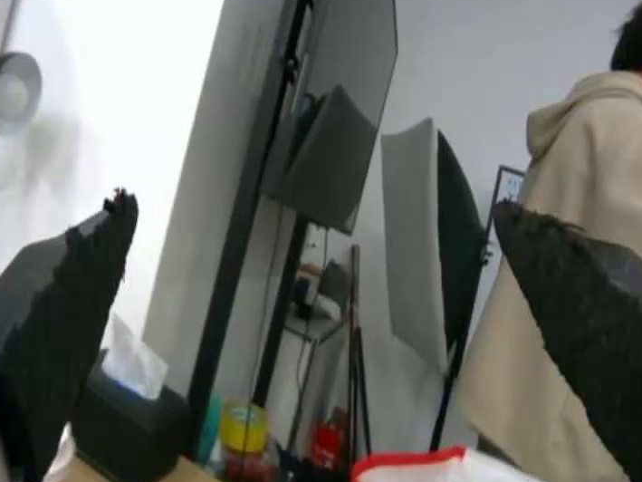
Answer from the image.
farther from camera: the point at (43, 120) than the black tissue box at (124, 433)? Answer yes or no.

Yes

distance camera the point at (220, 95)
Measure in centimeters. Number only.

87.8

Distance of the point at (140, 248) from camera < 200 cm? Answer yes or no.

Yes

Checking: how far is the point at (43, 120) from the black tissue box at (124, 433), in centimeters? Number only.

55.6

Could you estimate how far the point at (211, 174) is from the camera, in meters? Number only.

0.925

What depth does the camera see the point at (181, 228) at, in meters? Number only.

0.871

